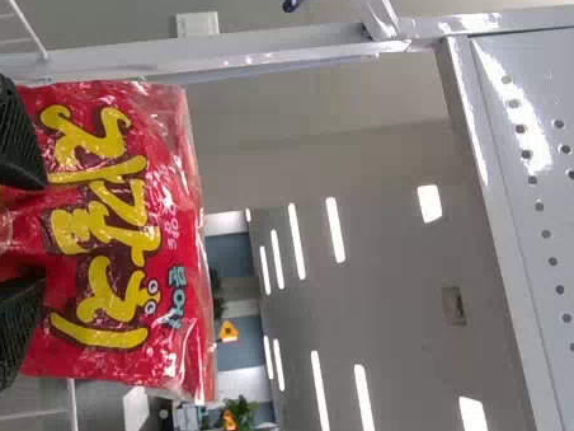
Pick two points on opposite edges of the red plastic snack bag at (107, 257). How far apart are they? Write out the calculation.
Real size ≈ 14.5 cm
Opposite edges: (92, 82), (118, 380)
Size in pixels = √((118 − 92)² + (380 − 82)²) = 299 px
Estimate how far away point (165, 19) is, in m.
1.416
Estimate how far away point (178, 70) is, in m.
0.307
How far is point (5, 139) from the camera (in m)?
0.156
